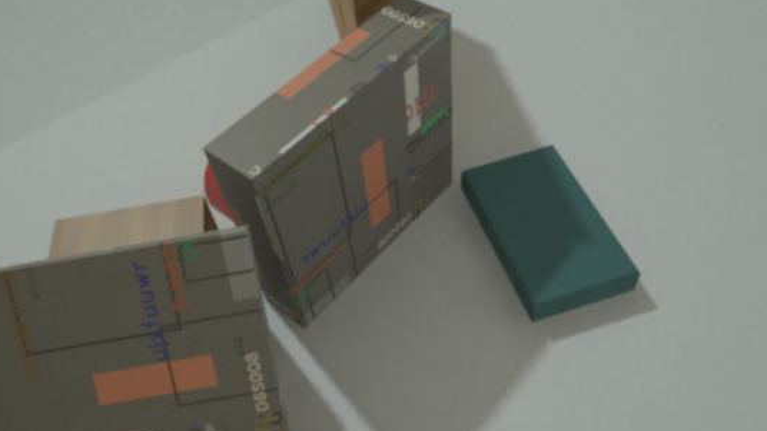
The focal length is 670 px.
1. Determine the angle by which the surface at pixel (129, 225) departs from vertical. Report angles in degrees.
About 90 deg.
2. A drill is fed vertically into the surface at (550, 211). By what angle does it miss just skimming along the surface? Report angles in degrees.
About 90 deg.
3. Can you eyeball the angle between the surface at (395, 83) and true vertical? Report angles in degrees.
About 0 deg.
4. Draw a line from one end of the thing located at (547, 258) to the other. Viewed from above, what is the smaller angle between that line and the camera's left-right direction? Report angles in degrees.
About 73 deg.
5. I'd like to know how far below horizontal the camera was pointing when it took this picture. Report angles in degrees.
About 50 deg.
